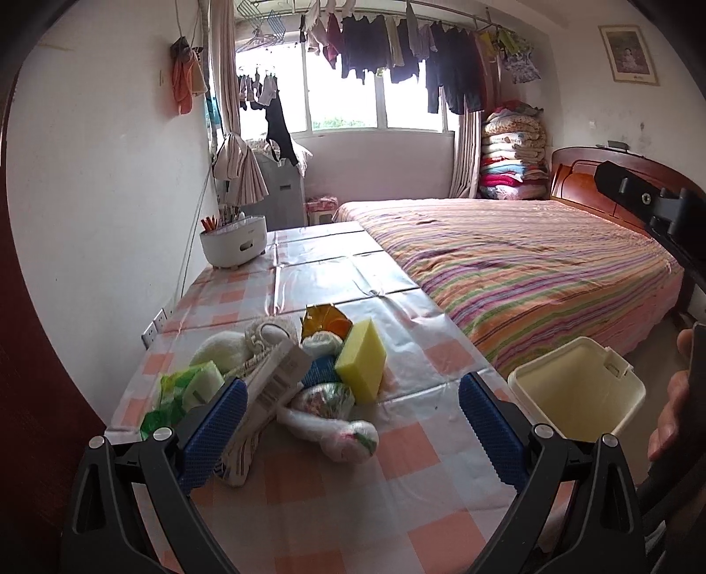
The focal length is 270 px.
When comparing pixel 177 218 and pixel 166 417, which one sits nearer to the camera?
pixel 166 417

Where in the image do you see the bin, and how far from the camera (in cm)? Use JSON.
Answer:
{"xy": [574, 393], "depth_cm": 33.7}

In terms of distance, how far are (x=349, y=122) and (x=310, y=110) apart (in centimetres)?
41.8

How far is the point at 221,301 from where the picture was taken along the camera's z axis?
55.1cm

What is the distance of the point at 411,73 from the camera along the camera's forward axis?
167.1cm

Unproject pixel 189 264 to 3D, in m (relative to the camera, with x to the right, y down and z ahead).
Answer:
(-0.732, -0.160, 1.054)

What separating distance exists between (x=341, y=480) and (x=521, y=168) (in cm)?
272.7

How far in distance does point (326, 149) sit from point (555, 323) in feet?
8.486

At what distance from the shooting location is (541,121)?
6.001 feet

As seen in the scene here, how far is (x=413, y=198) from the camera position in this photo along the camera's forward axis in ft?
9.138

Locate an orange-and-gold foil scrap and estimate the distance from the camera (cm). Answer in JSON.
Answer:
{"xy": [325, 320], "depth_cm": 38.0}

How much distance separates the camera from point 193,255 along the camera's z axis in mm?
1101

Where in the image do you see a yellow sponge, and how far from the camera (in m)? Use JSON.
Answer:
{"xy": [362, 360], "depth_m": 0.283}

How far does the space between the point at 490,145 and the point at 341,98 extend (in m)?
1.627

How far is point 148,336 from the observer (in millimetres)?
667

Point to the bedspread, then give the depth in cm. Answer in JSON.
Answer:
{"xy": [530, 265], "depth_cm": 57.9}

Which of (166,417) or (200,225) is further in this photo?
(200,225)

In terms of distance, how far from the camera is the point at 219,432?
8.2cm

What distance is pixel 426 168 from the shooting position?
2.658 metres

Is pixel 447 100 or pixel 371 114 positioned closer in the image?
pixel 447 100

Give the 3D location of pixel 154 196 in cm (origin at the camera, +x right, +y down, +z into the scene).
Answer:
(-72.9, -37.9, 74.6)

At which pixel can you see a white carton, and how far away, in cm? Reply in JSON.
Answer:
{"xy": [269, 389], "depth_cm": 21.6}

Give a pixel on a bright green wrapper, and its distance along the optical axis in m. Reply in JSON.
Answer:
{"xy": [170, 398], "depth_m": 0.224}
